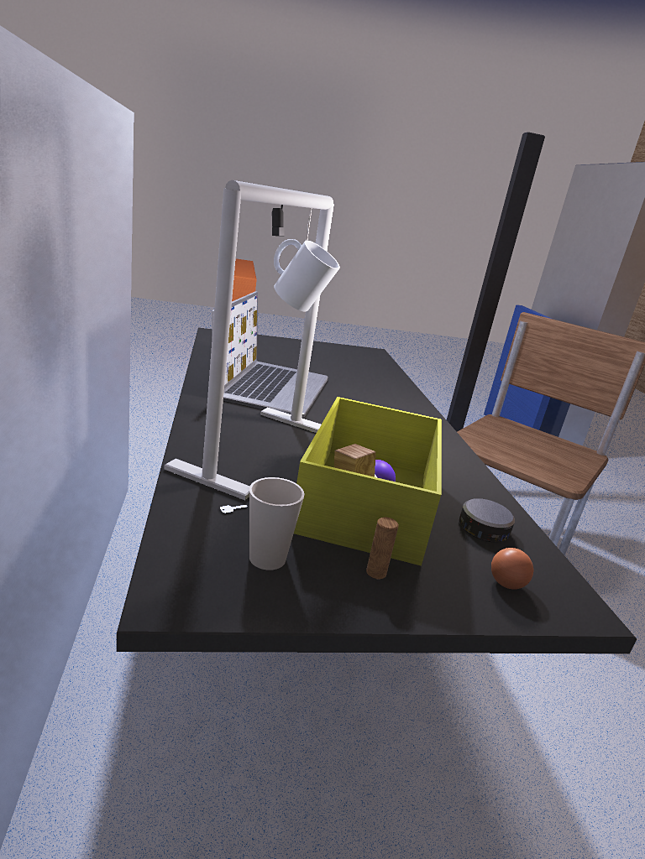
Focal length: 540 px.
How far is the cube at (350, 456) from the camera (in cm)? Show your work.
True span ≈ 6.1 cm
Edge pixels: (334, 453), (374, 462)
Span in the image = √((374 - 334)² + (462 - 453)²) = 41 px
Depth = focal length × true span / span in the image = 540 × 6.1 / 41 = 80.3 cm
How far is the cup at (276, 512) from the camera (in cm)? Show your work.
True span ≈ 12.1 cm
Edge pixels: (276, 477), (276, 568)
Span in the image = 568 - 477 = 91 px
Depth = focal length × true span / span in the image = 540 × 12.1 / 91 = 71.8 cm
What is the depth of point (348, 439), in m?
1.059
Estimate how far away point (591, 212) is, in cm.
279.9
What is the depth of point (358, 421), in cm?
104.2
